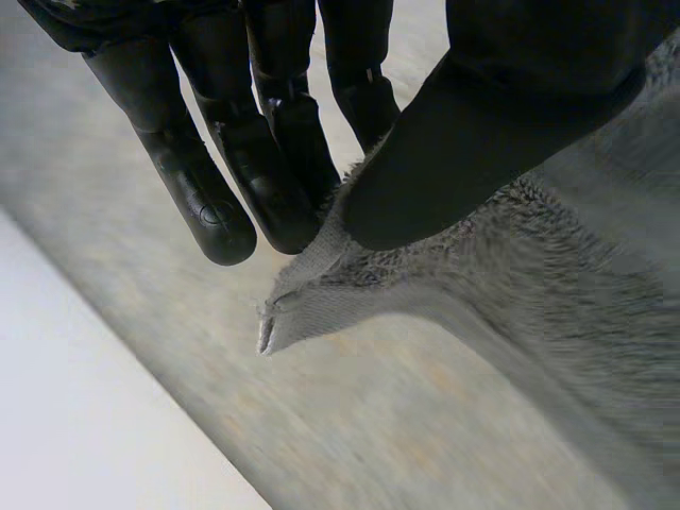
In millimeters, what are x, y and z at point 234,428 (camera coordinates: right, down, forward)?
(-148, 236, 575)

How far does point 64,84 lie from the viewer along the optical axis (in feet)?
2.710

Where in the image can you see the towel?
[320,299]

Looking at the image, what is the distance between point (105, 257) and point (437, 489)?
0.619m

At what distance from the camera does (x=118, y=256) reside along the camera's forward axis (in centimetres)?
69.6

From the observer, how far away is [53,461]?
57.6 cm

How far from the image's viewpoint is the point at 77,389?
24.29 inches

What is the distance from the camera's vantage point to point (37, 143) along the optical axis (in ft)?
2.663

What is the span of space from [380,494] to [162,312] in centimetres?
41.2

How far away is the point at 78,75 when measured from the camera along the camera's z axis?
0.819 m

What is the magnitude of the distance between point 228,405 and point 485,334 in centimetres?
36.1

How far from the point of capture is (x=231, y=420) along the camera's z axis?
1.901ft

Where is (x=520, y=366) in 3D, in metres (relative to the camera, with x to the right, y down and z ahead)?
(0.210, 0.126, 0.487)

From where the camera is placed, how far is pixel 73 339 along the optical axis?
0.649 metres

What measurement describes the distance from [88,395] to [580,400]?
65.9cm

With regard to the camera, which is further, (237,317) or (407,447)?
(237,317)

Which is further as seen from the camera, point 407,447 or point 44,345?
point 44,345

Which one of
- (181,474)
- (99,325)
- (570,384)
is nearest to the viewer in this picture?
(570,384)
